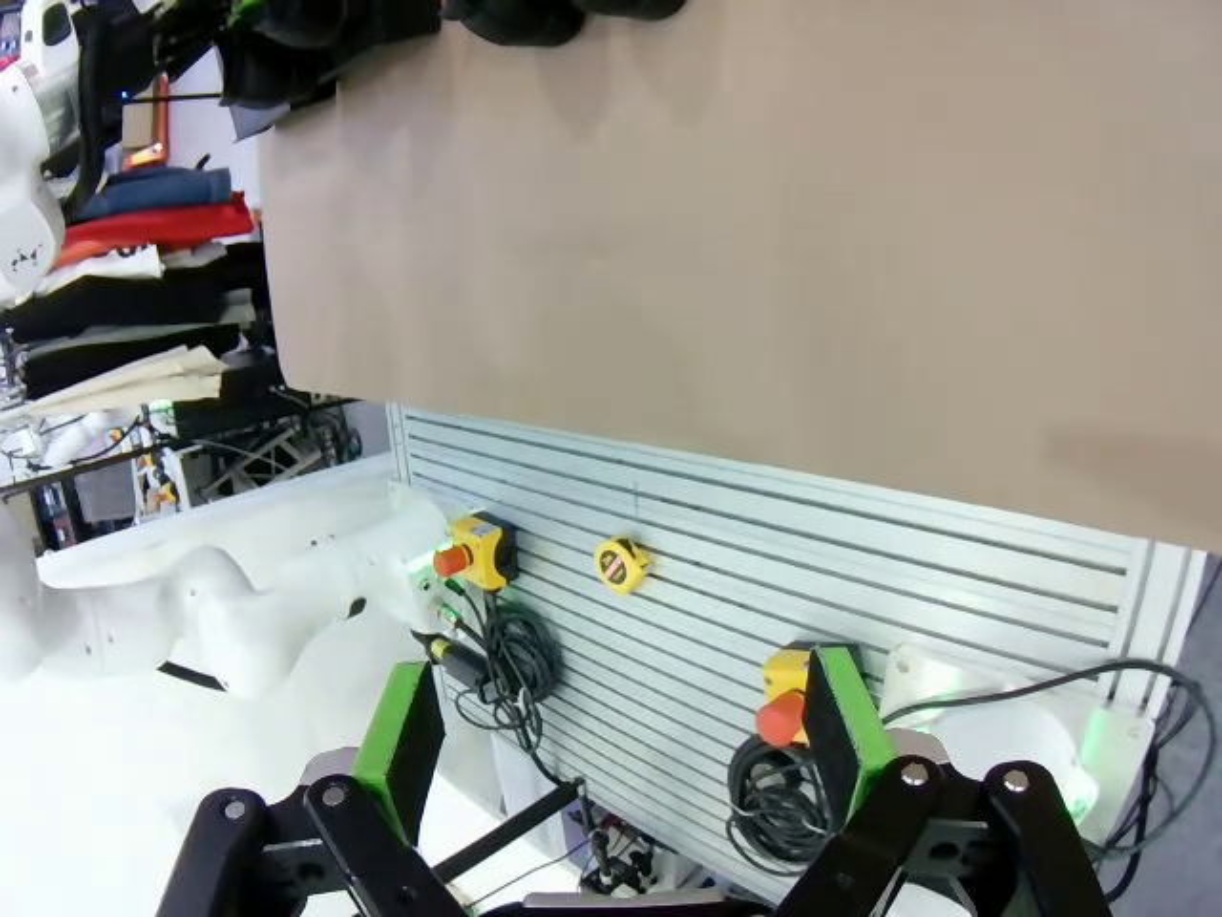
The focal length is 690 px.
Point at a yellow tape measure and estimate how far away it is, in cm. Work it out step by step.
Pixel: (621, 564)
Edges: (600, 544), (640, 584)
Size in the image = √((640 − 600)² + (584 − 544)²) = 57 px
True size ≈ 6.1 cm
Depth = focal length × true size / size in the image = 690 × 6.1 / 57 = 73.8 cm
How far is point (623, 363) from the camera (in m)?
0.499
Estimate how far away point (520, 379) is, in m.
0.585
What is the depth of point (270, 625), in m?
0.778
